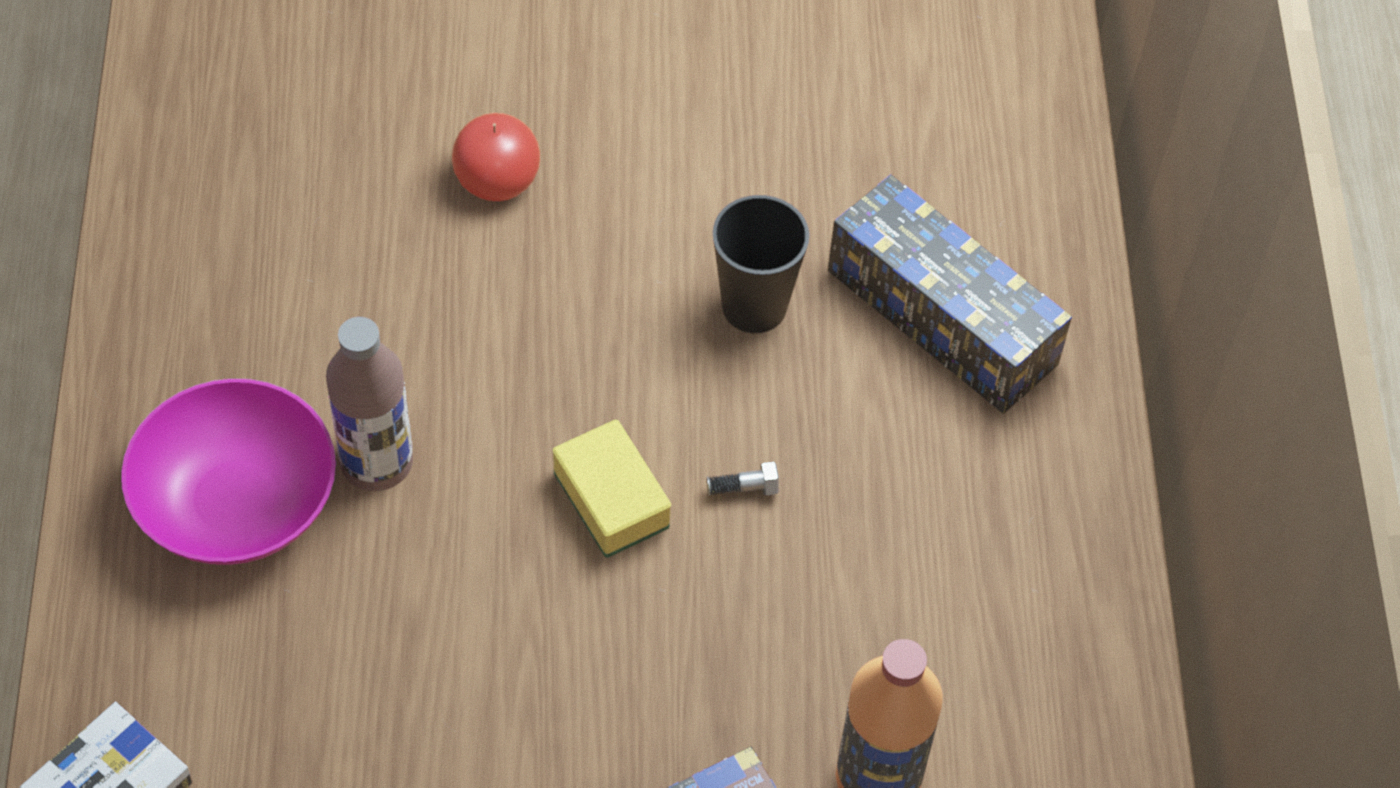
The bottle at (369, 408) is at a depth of 2.0 meters.
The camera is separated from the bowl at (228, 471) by 2.1 meters.
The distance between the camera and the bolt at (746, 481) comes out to 2.1 meters.
